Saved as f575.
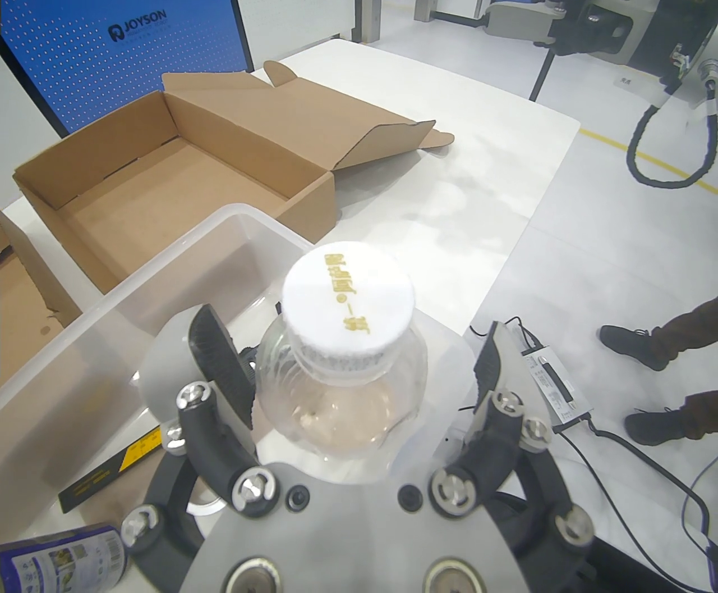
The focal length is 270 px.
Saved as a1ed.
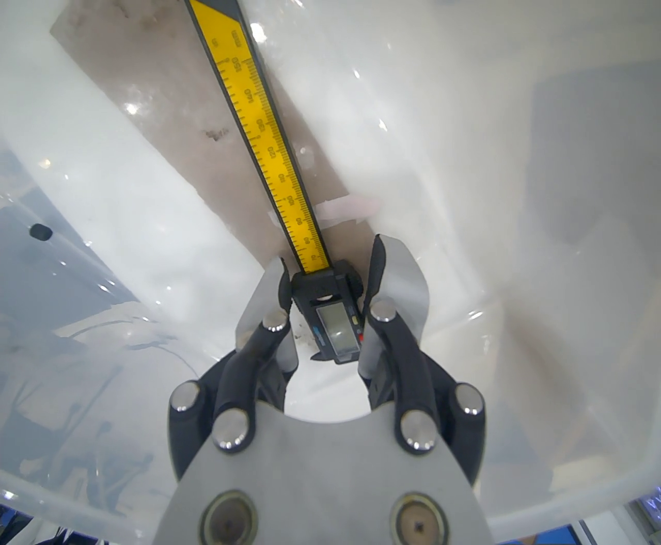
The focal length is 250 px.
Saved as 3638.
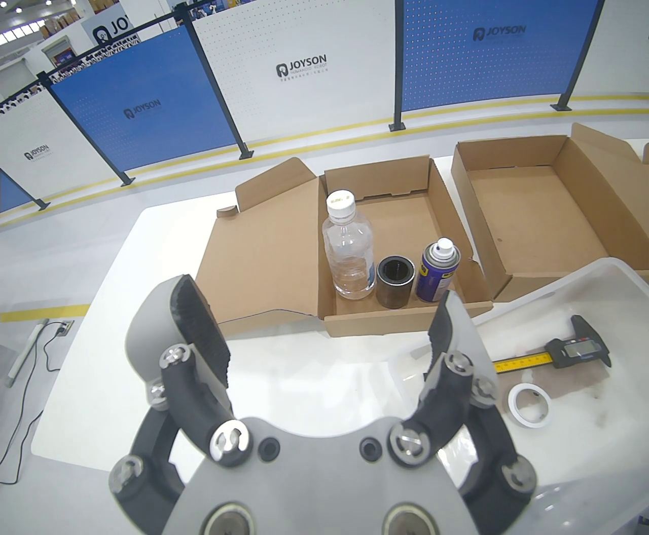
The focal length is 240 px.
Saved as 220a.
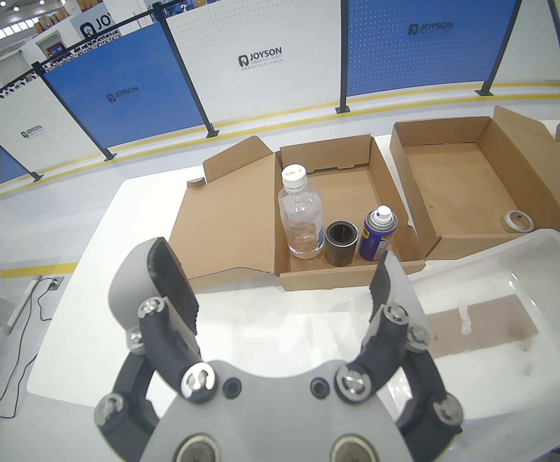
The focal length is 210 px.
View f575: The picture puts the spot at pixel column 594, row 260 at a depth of 124.7 centimetres.
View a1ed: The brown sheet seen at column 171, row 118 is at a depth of 9.3 centimetres.
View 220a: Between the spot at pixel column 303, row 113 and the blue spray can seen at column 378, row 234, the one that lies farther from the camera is the spot at pixel column 303, row 113.
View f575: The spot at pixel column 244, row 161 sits 34.5 centimetres from the camera.
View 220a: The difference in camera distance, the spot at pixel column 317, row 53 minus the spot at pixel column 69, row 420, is 150.2 centimetres.
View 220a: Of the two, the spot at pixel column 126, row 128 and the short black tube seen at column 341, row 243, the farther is the spot at pixel column 126, row 128.
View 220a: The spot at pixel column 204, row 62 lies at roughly 188.1 centimetres from the camera.
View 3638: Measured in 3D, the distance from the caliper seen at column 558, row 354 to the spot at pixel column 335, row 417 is 28.8 centimetres.
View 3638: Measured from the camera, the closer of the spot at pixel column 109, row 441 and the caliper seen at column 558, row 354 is the caliper seen at column 558, row 354.
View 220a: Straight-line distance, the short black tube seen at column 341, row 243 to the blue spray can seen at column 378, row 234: 5.3 centimetres.
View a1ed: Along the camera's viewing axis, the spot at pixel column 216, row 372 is 7.6 centimetres out.
